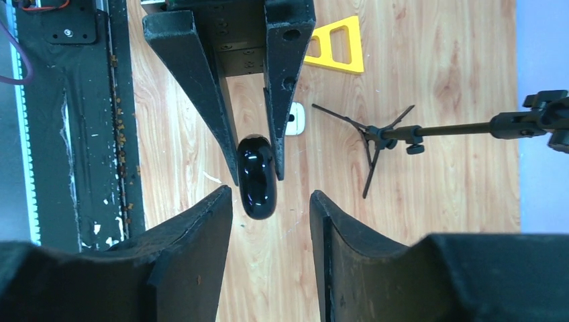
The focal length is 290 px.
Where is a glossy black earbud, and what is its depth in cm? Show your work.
Position in the image: (255, 161)
Edge pixels: (253, 136), (261, 218)
Size in the image = √((261 - 253)² + (218 - 136)²) = 82 px
True size ≈ 5.1 cm
Depth = focal length · true size / size in the image = 290 · 5.1 / 82 = 18.0 cm
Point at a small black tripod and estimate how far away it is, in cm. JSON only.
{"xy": [510, 125], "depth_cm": 22.6}
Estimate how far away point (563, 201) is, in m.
0.499
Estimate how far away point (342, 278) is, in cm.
7.0
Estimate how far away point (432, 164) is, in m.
0.537
